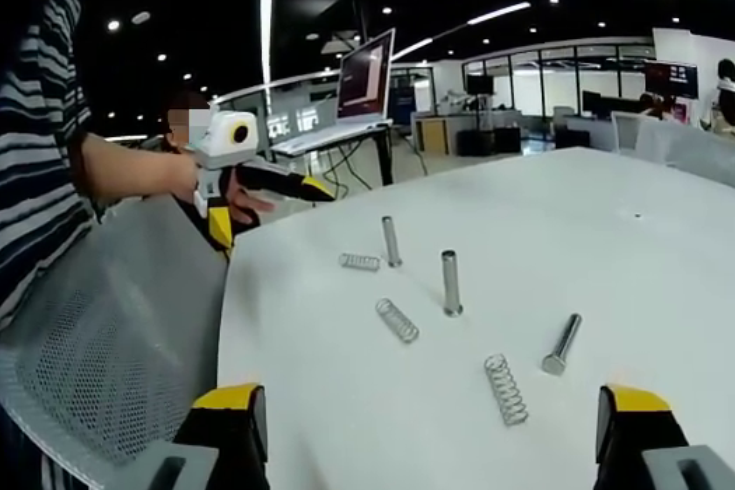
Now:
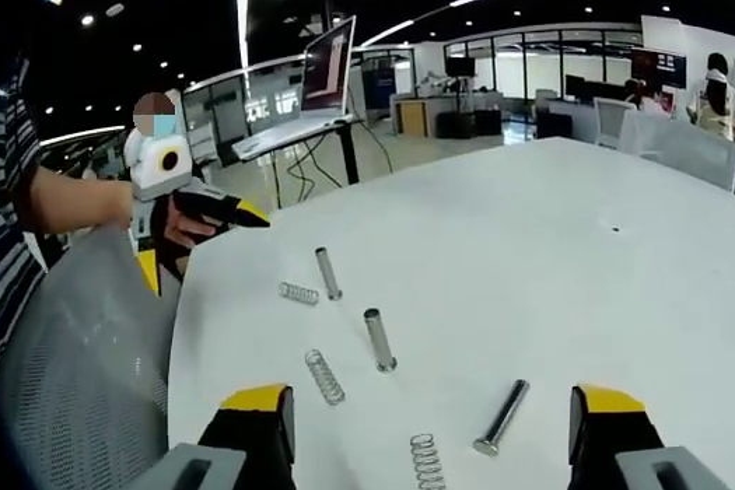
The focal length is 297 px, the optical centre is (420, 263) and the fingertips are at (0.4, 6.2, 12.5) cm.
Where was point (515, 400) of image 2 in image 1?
[572, 327]
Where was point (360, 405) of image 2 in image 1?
[432, 342]
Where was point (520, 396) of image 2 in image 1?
[575, 325]
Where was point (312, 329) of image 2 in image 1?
[377, 289]
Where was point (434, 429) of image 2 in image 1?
[504, 352]
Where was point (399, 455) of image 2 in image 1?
[473, 381]
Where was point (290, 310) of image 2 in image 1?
[351, 276]
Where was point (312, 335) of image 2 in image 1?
[378, 293]
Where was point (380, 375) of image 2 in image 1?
[447, 319]
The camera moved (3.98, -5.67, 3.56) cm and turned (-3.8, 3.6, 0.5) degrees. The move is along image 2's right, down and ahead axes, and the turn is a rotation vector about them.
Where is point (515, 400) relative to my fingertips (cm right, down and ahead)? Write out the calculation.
Same point in image 1: (572, 327)
Lens distortion: too large to triangulate
Estimated depth ≈ 17.9 cm
Right of the camera ≈ 6.4 cm
Down from the camera ≈ 9.3 cm
Offset = (right, down, depth) - fingertips = (6.4, 9.3, 17.9) - (0.4, 6.2, 12.5) = (6.0, 3.1, 5.4) cm
Between the fingers? no
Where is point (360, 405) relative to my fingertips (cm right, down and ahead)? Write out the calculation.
Same point in image 1: (432, 342)
Lens distortion: too large to triangulate
Estimated depth ≈ 19.6 cm
Right of the camera ≈ -4.4 cm
Down from the camera ≈ 10.4 cm
Offset = (right, down, depth) - fingertips = (-4.4, 10.4, 19.6) - (0.4, 6.2, 12.5) = (-4.8, 4.2, 7.1) cm
Between the fingers? no
